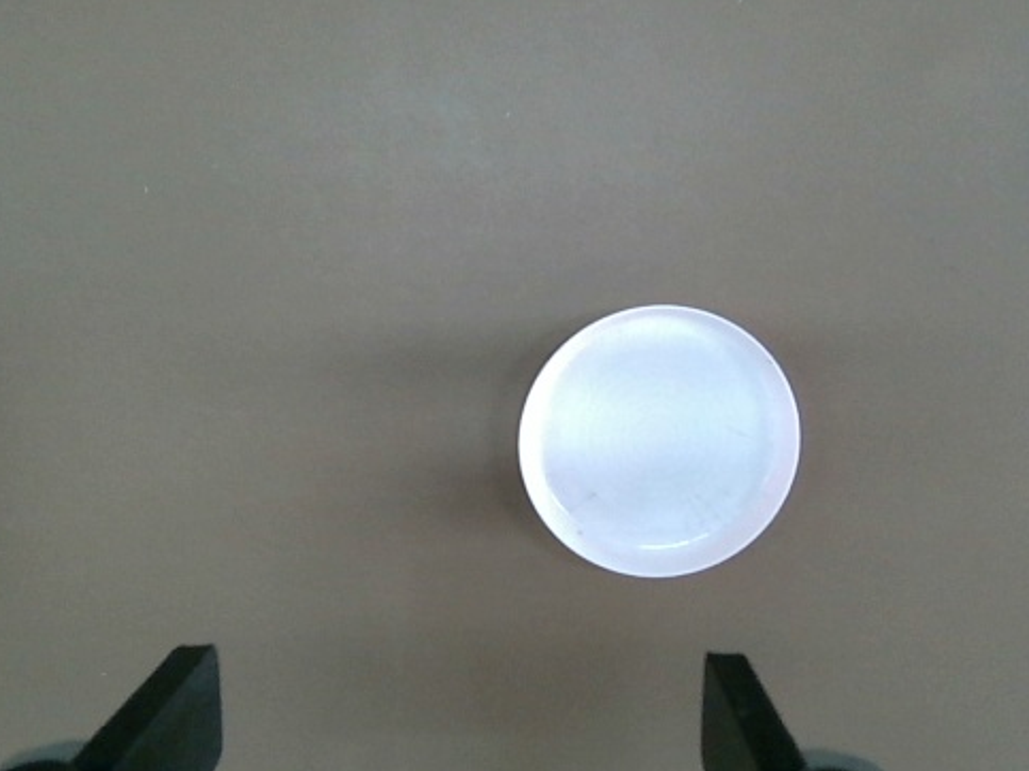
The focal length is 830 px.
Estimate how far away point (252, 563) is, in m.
0.58
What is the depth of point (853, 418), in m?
0.56
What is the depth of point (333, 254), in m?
0.54
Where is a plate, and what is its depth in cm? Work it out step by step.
Location: (661, 431)
Edges: (561, 539), (757, 344)
Size in pixels = √((757 - 561)² + (539 - 344)²) = 276 px
Actual size ≈ 18.3 cm
Depth = focal length · actual size / size in pixels = 830 · 18.3 / 276 = 55.0 cm
